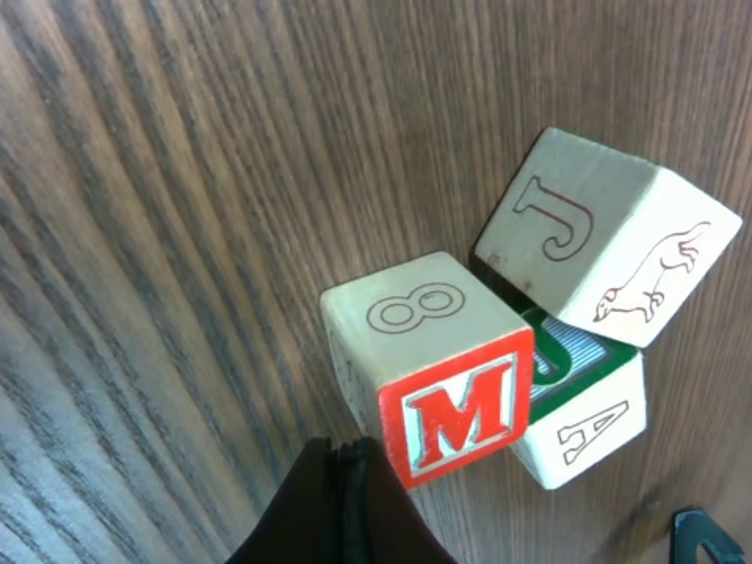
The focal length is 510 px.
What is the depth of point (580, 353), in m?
0.11
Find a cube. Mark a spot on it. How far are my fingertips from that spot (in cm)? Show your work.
Where the fingertips would meet: pixel (341, 463), depth ~ 9.5 cm
Cube: pixel (431, 343), depth ~ 8.7 cm
Ahead = object depth - fingertip depth = 8.7 - 9.5 = -0.8 cm
Right of the fingertips ~ 1.5 cm
Down from the fingertips ~ -2.3 cm
Straight-line distance = sqrt(ahead**2 + right**2 + down**2) = sqrt((-0.8)**2 + 1.5**2 + (-2.3)**2) = 2.9 cm
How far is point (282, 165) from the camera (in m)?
0.09
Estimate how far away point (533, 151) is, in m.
0.10
